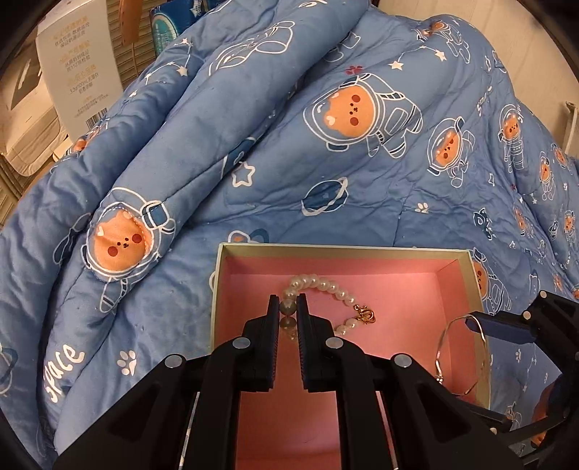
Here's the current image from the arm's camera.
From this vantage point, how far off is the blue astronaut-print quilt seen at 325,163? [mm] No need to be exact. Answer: 176
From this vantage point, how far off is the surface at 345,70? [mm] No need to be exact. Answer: 171
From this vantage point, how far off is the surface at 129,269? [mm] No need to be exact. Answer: 121
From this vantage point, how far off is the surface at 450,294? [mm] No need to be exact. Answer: 162
